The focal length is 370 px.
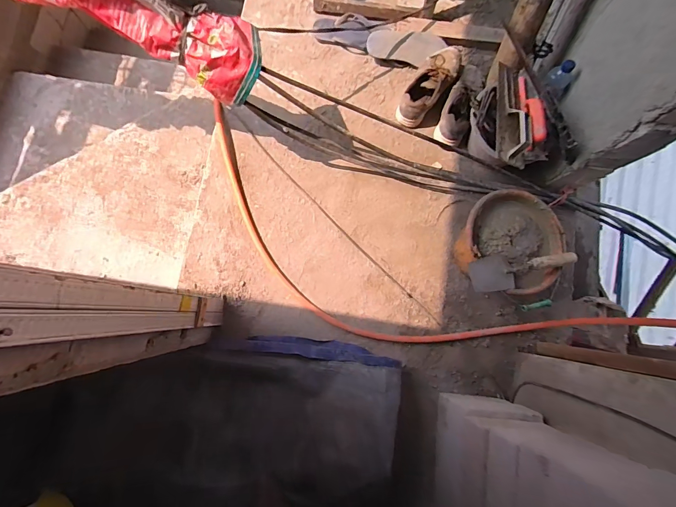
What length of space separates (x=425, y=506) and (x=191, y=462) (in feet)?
2.117

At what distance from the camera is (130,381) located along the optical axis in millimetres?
1017

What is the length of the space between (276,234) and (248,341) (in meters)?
0.330

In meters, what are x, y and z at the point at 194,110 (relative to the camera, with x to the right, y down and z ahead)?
(-0.533, -0.533, 1.357)

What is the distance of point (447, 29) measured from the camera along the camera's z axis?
4.097 ft

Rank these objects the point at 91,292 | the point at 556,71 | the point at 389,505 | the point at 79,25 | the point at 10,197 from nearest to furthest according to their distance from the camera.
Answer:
the point at 91,292
the point at 389,505
the point at 556,71
the point at 10,197
the point at 79,25

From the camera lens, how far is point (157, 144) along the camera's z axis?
1.325m

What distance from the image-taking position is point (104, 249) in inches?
49.87

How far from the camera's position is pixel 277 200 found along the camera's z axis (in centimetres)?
114.8

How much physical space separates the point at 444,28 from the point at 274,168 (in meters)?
0.759

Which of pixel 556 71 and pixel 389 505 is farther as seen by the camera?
pixel 556 71

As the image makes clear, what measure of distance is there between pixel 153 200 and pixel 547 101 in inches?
49.94

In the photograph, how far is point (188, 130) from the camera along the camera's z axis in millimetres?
1347

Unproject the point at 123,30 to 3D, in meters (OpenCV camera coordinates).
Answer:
(-0.456, -0.475, 0.775)

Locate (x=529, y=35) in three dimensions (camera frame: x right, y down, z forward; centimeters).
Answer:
(55.2, -62.8, 105.4)

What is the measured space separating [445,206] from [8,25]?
1828 mm

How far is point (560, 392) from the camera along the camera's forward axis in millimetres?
879

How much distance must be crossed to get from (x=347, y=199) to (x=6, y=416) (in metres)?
1.072

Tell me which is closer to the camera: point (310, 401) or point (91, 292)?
point (91, 292)

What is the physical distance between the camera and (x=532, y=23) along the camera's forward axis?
40.50 inches

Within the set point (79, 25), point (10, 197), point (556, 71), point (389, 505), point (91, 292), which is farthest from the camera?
point (79, 25)

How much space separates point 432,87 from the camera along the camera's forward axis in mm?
1131
